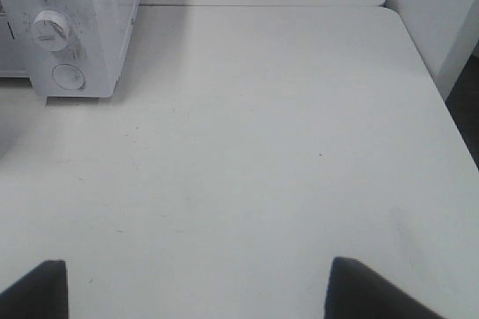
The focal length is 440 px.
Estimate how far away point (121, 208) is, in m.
0.438
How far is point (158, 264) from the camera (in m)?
0.397
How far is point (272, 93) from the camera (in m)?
0.553
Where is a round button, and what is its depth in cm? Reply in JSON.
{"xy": [69, 76], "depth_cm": 50.1}
